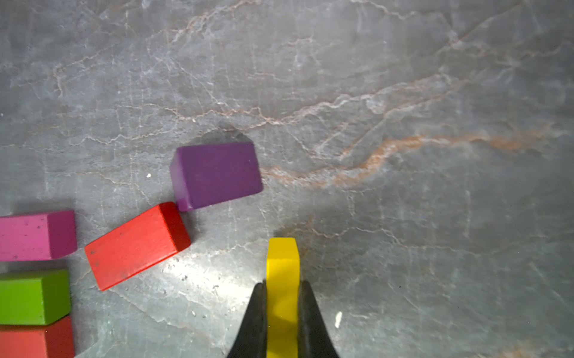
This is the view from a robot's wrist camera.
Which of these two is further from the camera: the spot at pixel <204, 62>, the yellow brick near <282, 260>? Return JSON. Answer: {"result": "spot at pixel <204, 62>"}
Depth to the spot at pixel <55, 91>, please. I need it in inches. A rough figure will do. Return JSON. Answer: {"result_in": 6}
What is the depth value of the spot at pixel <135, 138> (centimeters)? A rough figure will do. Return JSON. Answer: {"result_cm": 14}
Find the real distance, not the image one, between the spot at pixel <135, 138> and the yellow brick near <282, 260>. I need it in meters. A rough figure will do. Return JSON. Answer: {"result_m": 0.12}
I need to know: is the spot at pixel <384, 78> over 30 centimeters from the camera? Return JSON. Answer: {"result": false}
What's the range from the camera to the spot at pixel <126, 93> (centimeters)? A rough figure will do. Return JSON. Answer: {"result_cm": 14}
